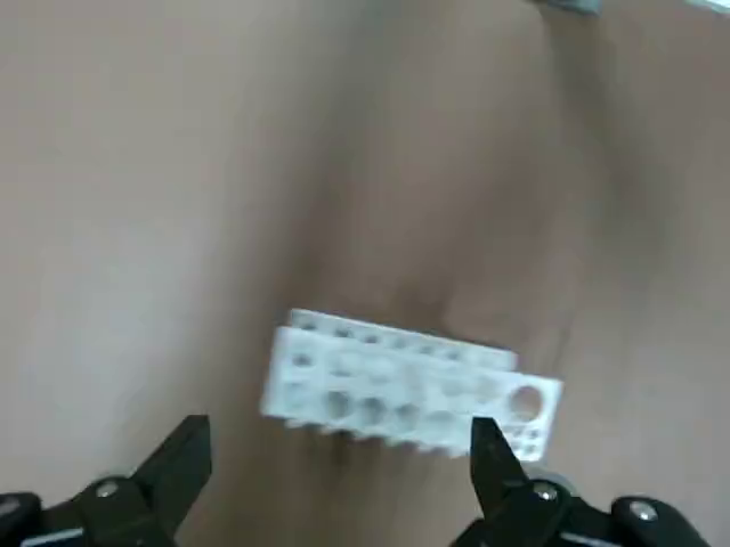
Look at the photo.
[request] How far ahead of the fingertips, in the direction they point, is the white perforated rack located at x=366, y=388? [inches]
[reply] 7.0 in.
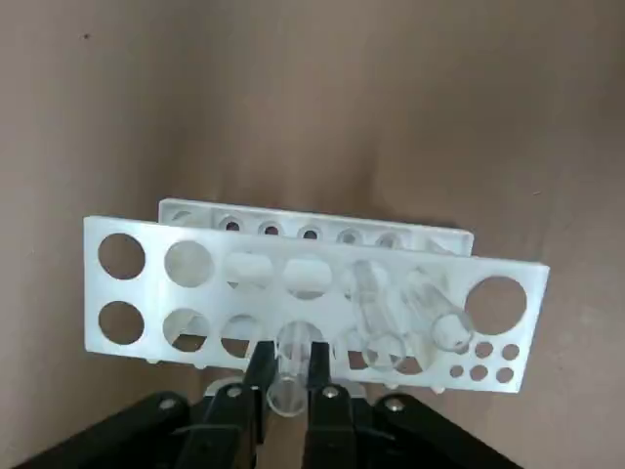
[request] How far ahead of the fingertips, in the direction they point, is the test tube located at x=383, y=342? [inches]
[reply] 0.7 in.
